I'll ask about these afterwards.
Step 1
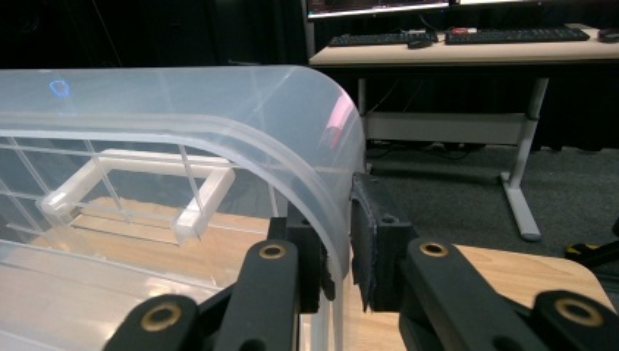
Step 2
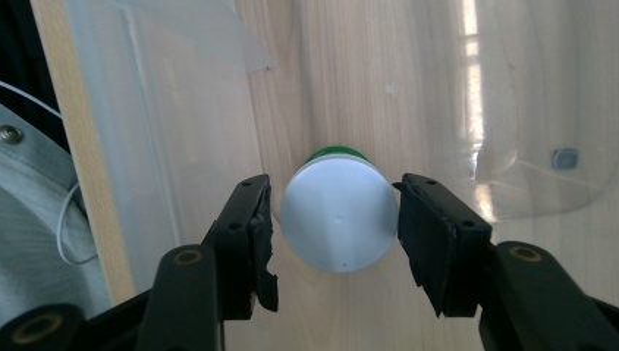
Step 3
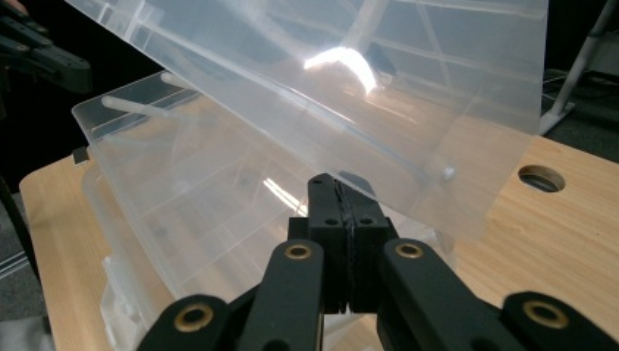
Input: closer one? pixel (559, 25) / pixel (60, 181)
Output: Pixel (60, 181).
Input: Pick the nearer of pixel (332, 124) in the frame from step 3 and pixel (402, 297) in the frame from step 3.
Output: Pixel (402, 297) in the frame from step 3.
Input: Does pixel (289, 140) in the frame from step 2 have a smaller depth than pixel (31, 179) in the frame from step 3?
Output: Yes.
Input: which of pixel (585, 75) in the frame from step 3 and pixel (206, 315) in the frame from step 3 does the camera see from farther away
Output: Pixel (585, 75) in the frame from step 3.
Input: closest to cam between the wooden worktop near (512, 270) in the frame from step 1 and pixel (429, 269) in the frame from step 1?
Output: Pixel (429, 269) in the frame from step 1.
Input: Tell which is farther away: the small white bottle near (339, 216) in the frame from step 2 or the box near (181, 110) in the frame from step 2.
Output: The box.
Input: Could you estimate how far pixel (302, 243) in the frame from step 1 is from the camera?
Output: 0.07 m.
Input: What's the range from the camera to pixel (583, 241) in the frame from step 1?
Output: 1.29 m.
